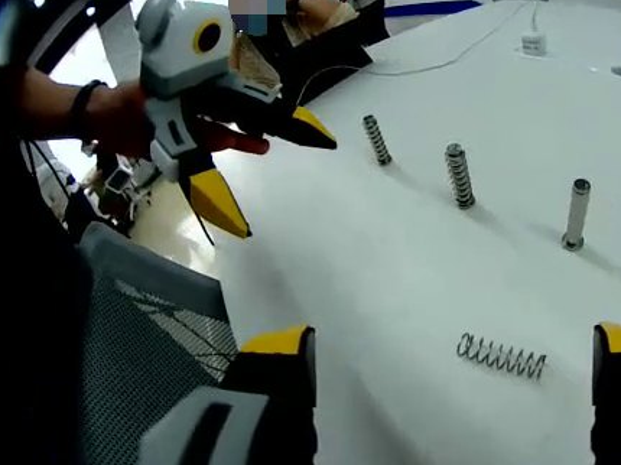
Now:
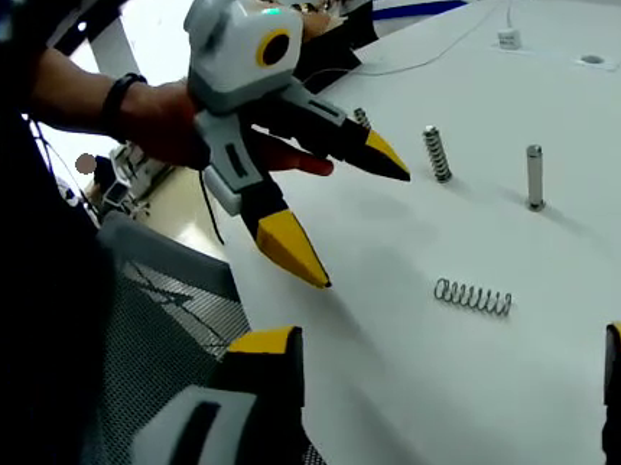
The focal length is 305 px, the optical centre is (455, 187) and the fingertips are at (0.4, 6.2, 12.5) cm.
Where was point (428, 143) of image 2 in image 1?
[451, 164]
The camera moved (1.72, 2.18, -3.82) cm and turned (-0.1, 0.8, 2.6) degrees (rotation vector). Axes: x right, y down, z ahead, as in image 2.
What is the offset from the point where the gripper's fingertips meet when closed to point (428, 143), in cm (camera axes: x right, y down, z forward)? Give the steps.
Same point in image 1: (451, 164)
Lens distortion: small
With the camera's turn undone = (451, 164) rotated by (0.1, -0.8, -2.6) degrees = (446, 164)
Parallax in y = 164 − 143 = 21 px
Pixels from centre = 164 − 187 = -23 px
Depth = (focal length × move down − pixels from centre × move ahead) ÷ parallax = (305 × 2.18 − (-23) × (-3.82)) ÷ 21 = (664.9 − 87.86) ÷ 21 = 577.04 ÷ 21 = 27.5 cm
Right of the camera = (x − centre x) × depth ÷ focal length = (428 − 455) × 27.5 ÷ 305 = -2.4 cm
Down from the camera = (y − centre y) × depth ÷ focal length = (143 − 187) × 27.5 ÷ 305 = -4.0 cm
From the fingertips = (right, down, depth) − fingertips = (-2.4, -4.0, 27.5) − (0.4, 6.2, 12.5) = (-2.8, -10.2, 15.0) cm
Would closing now pinch that exact spot? no
